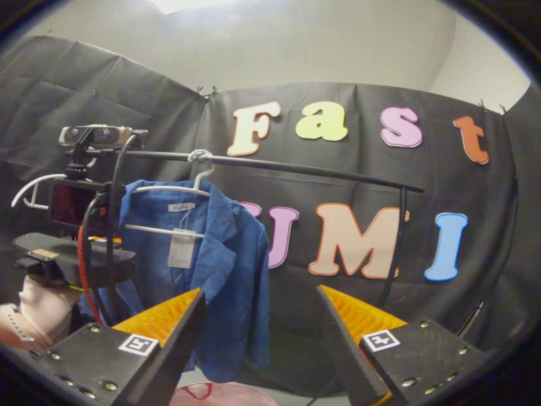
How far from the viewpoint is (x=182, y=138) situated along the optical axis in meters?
1.041

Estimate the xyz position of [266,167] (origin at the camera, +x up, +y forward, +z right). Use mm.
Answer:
(82, 421, -7)

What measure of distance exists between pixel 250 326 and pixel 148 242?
1.316ft

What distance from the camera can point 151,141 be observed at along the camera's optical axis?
2.897 ft

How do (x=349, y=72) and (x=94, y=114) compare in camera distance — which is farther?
(x=349, y=72)

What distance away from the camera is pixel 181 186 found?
401 millimetres

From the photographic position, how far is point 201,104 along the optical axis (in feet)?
3.866

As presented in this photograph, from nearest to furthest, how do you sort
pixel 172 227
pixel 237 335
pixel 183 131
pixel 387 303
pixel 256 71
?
1. pixel 172 227
2. pixel 237 335
3. pixel 387 303
4. pixel 183 131
5. pixel 256 71

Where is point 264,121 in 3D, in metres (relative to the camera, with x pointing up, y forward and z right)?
(0.473, 0.989, -0.024)

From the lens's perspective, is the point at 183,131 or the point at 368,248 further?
the point at 183,131

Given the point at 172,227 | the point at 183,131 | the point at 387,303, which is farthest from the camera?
the point at 183,131

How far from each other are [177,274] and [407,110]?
111.9 centimetres

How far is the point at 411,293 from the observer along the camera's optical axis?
615 mm

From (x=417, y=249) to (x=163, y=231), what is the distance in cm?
83.5

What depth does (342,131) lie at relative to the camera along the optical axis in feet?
2.714

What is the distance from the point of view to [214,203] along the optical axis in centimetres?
40.1

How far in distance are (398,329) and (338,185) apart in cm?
75.7

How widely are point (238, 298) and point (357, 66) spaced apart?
162.9 cm

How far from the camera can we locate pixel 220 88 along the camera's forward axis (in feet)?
4.252

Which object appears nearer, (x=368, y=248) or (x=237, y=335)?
(x=237, y=335)

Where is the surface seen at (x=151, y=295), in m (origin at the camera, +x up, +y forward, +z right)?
(-0.224, 0.347, -0.247)

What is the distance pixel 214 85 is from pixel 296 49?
2.350ft

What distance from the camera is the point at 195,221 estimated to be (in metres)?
0.399
